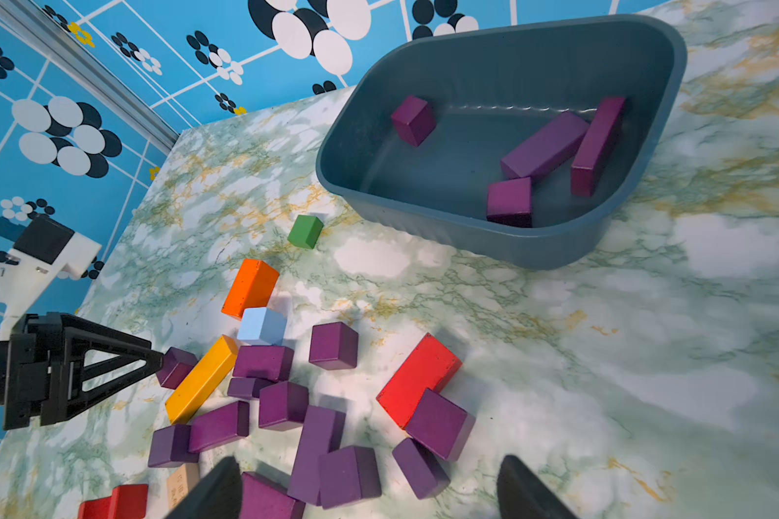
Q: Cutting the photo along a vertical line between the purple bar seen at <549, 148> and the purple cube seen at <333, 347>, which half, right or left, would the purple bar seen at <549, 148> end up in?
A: right
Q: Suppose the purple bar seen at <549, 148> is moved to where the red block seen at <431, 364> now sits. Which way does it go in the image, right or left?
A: left
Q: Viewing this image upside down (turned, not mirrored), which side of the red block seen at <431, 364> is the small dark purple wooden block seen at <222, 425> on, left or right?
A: right
